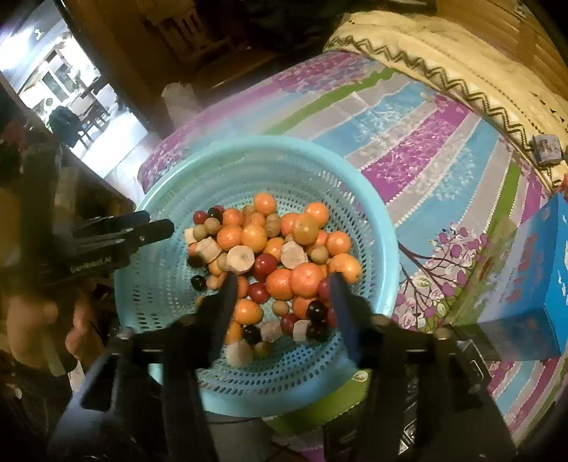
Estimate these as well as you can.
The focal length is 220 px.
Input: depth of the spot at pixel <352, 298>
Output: approximately 9.7 centimetres
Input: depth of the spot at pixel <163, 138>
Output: approximately 126.8 centimetres
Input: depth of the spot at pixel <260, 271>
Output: approximately 27.6 centimetres
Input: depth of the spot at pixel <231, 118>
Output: approximately 50.2 centimetres
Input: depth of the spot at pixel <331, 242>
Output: approximately 26.6 centimetres
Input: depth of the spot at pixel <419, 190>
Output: approximately 32.2 centimetres
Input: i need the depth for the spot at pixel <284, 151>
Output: approximately 29.6 centimetres
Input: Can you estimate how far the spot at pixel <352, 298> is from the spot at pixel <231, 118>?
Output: approximately 53.5 centimetres
